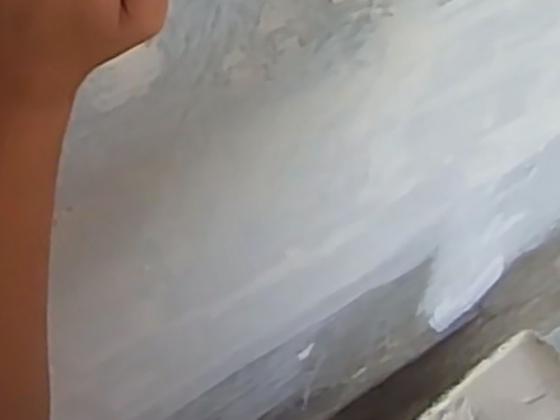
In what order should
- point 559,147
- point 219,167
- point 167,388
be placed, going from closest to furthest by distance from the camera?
1. point 219,167
2. point 167,388
3. point 559,147

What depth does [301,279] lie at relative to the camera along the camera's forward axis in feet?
2.370

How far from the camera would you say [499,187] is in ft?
2.699

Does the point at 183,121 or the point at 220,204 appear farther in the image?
the point at 220,204

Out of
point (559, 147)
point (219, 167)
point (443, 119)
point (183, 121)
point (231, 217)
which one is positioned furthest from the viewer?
point (559, 147)

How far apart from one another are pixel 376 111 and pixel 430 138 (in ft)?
0.311

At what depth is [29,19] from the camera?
31.4cm

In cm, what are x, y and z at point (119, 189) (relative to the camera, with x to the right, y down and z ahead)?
(-9.3, -1.2, 48.3)

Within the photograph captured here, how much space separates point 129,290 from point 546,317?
3.139 feet

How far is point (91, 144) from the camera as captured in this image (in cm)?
44.8

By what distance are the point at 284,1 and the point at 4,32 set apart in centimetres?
17.4

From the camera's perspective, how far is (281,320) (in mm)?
762

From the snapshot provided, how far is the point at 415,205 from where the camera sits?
2.451ft

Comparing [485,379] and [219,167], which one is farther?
[485,379]

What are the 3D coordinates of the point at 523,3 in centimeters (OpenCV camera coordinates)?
(18.4, -15.6, 58.2)

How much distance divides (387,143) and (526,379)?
527 mm

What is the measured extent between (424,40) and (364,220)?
0.210 metres

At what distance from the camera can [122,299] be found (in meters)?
0.575

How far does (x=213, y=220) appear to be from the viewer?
22.32 inches

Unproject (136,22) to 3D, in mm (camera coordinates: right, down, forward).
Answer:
(-57, -77, 337)

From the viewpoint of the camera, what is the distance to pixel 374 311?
0.881m

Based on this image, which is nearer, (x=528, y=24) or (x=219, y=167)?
(x=219, y=167)

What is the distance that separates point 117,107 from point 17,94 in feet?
0.365
